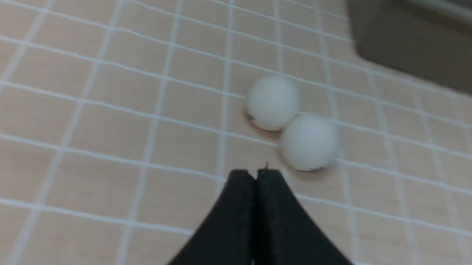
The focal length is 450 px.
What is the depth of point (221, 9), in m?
0.41
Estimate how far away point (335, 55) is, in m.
0.43
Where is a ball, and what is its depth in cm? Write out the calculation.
Pixel: (274, 100)
Opposite edges: (264, 129), (281, 77)
Size in pixels = sqrt((281 - 264)**2 + (129 - 77)**2) = 55 px
True size ~ 3.8 cm
Distance = focal length * true size / size in pixels = 450 * 3.8 / 55 = 31.1 cm
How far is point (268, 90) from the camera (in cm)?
30.4
